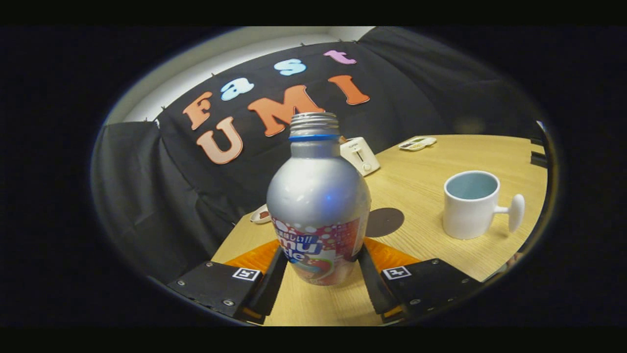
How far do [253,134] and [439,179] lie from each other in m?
0.754

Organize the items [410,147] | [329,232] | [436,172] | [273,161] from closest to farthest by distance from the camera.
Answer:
[329,232]
[436,172]
[410,147]
[273,161]

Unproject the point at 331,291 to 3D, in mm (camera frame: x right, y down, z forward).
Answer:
(19, 156, 156)

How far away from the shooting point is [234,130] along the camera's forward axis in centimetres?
67.8

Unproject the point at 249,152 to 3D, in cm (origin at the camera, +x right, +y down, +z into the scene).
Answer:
(-32.8, -17.2, 72.0)

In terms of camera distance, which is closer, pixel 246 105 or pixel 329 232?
pixel 329 232

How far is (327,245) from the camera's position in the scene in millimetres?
85

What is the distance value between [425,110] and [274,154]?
0.889m

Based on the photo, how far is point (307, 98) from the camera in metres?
0.672

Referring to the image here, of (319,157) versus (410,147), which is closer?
(319,157)

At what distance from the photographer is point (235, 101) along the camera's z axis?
0.635m

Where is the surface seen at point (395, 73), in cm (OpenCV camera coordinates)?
(43.9, -70.4, 60.9)

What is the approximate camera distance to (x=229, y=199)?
30.62 inches

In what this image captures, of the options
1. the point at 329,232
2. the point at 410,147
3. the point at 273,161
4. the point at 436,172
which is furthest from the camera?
the point at 273,161

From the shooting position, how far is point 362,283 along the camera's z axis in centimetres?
15.2

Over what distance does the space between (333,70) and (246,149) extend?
2.126 ft

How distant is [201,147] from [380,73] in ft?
3.517

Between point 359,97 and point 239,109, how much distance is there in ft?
1.978

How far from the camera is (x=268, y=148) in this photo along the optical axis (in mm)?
724

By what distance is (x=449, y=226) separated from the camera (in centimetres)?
14.1

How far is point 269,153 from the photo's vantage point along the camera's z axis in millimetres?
731

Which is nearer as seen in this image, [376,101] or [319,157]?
[319,157]

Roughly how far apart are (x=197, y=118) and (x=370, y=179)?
3.005 feet
